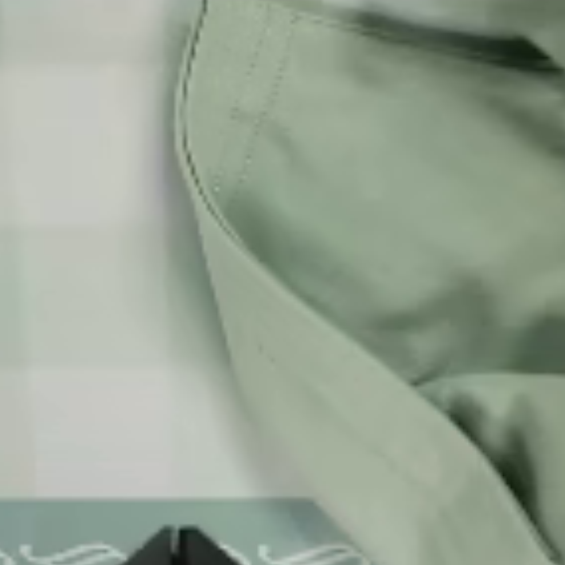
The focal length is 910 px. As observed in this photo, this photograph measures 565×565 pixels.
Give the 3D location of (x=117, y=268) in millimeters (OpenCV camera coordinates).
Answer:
(-47, -4, 258)

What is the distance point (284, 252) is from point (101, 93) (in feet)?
0.227

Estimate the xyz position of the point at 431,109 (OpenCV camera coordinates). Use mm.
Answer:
(40, -47, 263)

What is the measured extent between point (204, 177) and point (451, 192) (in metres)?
0.071

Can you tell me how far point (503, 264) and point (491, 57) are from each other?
5.9cm

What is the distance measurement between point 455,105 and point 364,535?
0.419ft

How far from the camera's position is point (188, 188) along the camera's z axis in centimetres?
25.7

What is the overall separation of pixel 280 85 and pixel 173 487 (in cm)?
12.2

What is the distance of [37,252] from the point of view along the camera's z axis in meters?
0.255

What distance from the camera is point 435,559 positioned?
0.913 feet

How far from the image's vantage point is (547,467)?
28.2 centimetres

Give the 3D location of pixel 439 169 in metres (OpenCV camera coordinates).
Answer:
(0.044, -0.031, 0.269)

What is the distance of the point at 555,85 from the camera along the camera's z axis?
26.4cm

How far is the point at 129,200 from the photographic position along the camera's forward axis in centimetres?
25.4

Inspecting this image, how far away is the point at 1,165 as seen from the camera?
0.248m

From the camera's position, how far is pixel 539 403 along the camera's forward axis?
28.2 centimetres

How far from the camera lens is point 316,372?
0.886 feet

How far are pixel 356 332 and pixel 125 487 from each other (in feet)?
0.279
